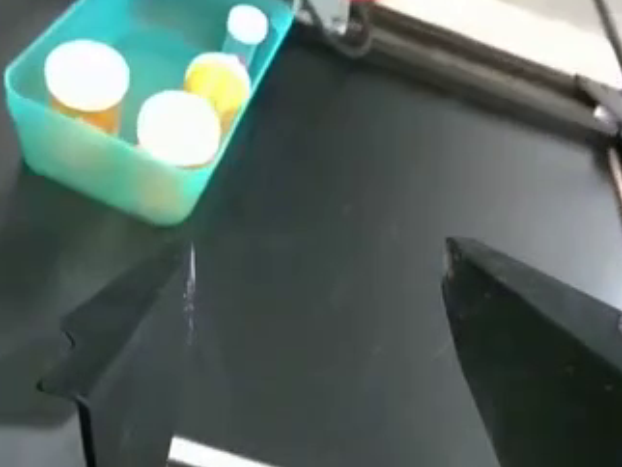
Operator: Does the white cap at 85,64 come after or before the image centre in a left-to-right scan?
Robot: Before.
Operator: Would the right arm have the shorter reach to the teal bin at 157,2, if arms stood at the photo's left and right edges?
Robot: No.
Operator: Which side edge of the image is the teal bin at 157,2 close to, right or left?
Robot: Left.
